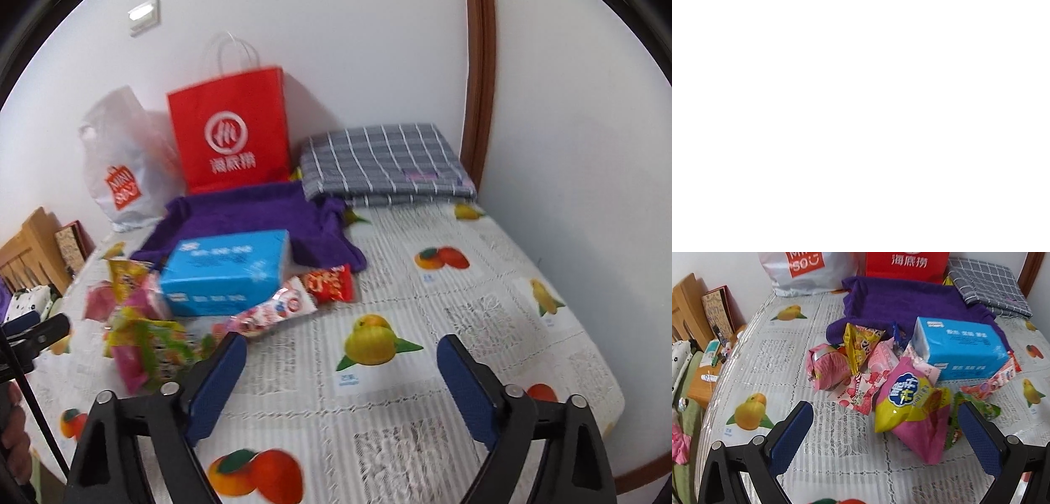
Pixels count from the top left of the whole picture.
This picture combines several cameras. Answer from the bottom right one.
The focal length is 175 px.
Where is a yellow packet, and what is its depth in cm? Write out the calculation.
Pixel: (861, 343)
Edge pixels: (852, 374), (865, 327)
Span in the image = √((865 − 852)² + (374 − 327)²) = 49 px
Real span ≈ 7.3 cm
Distance from the camera = focal length × real span / span in the image = 175 × 7.3 / 49 = 26.1 cm
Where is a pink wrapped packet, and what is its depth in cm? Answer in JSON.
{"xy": [826, 366], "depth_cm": 20.4}
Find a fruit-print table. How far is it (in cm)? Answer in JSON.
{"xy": [755, 354], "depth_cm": 25.7}
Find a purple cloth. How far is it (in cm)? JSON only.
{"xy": [906, 301], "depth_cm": 42.0}
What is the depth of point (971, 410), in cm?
9.4
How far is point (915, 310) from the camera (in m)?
0.395
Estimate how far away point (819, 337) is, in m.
0.305
